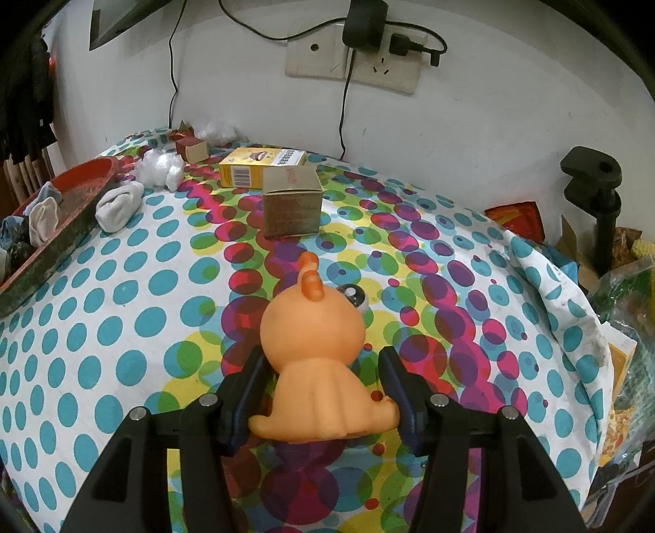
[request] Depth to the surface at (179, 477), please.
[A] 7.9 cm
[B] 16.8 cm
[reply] A
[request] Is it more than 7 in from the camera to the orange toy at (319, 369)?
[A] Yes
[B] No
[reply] B
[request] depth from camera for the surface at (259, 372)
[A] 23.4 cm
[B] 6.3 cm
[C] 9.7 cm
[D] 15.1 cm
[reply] C
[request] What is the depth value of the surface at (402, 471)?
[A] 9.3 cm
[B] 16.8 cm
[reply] A
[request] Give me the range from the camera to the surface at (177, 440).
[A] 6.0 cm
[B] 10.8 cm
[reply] A
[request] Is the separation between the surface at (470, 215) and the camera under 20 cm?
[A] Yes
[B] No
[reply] B
